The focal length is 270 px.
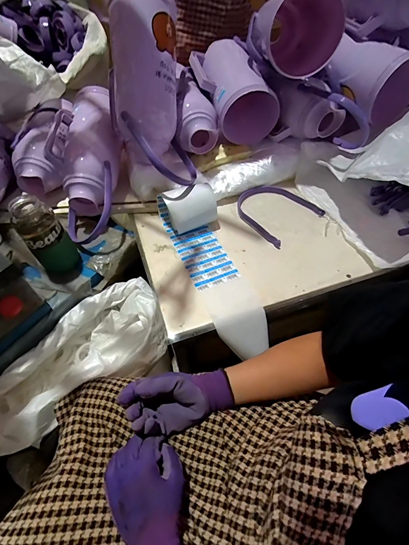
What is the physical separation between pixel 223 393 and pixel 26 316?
0.42 metres

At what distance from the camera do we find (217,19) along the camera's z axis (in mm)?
1164

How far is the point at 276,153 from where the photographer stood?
2.695ft

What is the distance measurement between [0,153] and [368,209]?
3.424 ft

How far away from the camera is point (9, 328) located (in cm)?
53.4

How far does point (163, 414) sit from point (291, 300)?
335 millimetres

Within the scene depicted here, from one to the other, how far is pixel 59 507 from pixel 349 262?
691mm

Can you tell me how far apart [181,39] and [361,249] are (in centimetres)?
119.6

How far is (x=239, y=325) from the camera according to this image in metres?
0.57

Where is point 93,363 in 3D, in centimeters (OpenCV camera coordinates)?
(-22.8, 18.5, 56.0)

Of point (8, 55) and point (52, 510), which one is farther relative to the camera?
point (8, 55)

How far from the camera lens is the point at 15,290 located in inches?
20.97

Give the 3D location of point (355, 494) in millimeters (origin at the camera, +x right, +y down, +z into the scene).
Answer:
(117, 172, 226)

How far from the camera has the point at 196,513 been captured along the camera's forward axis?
395mm

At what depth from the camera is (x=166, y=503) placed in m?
0.36

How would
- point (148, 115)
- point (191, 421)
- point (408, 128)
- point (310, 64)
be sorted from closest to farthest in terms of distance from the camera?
point (191, 421) → point (148, 115) → point (408, 128) → point (310, 64)

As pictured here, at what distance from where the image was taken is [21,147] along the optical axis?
68.0 centimetres

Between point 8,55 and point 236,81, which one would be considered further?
point 8,55

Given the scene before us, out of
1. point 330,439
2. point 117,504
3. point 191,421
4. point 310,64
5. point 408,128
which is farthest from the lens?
point 310,64

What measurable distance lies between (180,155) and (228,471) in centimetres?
69.9

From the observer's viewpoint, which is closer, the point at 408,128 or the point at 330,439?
the point at 330,439

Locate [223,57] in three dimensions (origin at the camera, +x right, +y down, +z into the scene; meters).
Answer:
(0.054, -0.613, 0.762)

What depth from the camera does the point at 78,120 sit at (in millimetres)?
701
